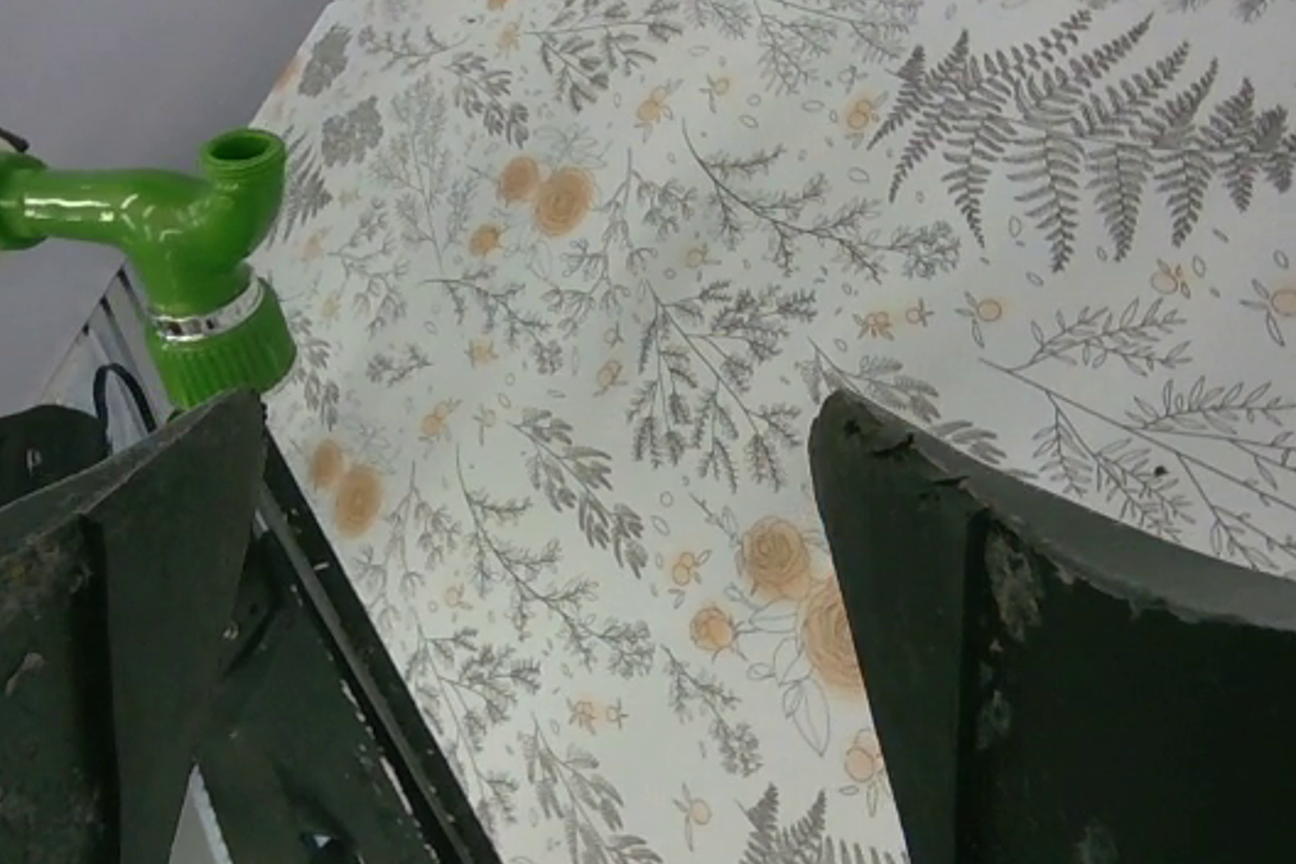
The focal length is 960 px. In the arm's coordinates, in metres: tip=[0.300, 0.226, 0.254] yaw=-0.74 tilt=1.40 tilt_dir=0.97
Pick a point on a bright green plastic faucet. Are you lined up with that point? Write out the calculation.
Bright green plastic faucet: at (190, 234)
Going straight down, the gripper lands at: (977, 609)
Gap right in the image: about -0.102 m
Gap up in the image: about 0.069 m
Image right, in the arm's axes = (cos(yaw), sin(yaw)) = (cos(-0.74), sin(-0.74)) = (0.738, -0.674)
Image up, in the arm's axes = (-sin(yaw), cos(yaw)) = (0.674, 0.738)
Move = gap right * image right + gap up * image up = -0.102 * (0.738, -0.674) + 0.069 * (0.674, 0.738) = (-0.029, 0.120) m
Target = tip + move = (0.300, 0.226) + (-0.029, 0.120) = (0.271, 0.346) m
Distance to move = sqrt((-0.029)^2 + 0.120^2) = 0.123 m
Lined up (within 0.02 m)? 0.123 >= 0.02, so no
